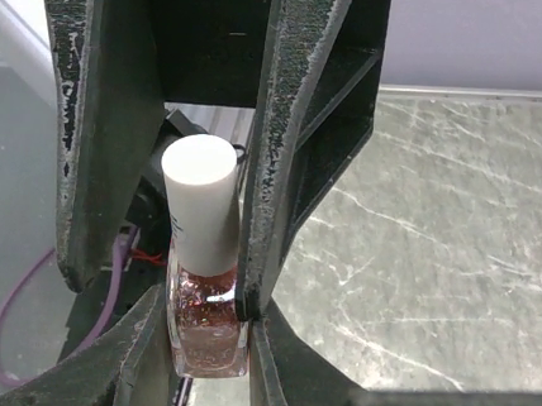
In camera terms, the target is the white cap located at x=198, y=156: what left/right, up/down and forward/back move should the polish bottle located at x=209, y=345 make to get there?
Left: 1 mm, up: 43 mm and back: 21 mm.

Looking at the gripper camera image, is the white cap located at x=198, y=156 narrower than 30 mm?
Yes.

